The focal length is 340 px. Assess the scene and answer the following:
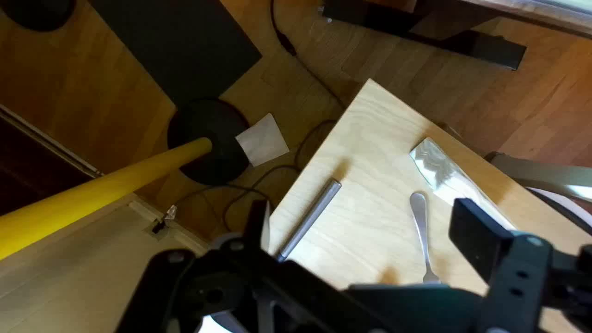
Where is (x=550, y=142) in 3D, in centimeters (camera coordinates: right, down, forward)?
(84.8, -8.8, 114.5)

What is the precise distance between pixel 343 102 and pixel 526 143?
638mm

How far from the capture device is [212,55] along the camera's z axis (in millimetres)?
1286

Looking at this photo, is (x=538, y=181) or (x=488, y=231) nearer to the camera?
(x=488, y=231)

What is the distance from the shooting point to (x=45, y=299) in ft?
3.337

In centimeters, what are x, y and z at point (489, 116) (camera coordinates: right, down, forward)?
(64.6, -17.6, 114.9)

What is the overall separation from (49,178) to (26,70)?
18.49 inches

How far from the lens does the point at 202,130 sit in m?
1.377

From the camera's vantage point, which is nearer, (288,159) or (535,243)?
(535,243)

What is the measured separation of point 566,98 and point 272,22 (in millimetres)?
1013

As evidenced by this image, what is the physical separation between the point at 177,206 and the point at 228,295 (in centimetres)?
150.2

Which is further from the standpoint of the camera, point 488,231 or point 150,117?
point 150,117

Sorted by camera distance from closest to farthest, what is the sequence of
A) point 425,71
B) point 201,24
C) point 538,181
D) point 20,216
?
point 538,181, point 20,216, point 425,71, point 201,24

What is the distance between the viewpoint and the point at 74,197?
0.796 metres

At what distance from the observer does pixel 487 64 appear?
1109 mm

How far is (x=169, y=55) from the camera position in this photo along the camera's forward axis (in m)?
1.313

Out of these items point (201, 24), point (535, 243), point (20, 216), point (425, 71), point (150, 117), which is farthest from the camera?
point (150, 117)

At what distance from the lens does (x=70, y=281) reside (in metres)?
1.097

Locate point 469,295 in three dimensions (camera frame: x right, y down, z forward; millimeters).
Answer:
(47, 35, 93)

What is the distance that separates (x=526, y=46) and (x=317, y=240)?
99.4 centimetres

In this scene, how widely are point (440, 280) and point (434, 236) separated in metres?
0.082

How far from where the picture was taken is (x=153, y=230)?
4.731ft

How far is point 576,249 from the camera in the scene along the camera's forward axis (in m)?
0.528
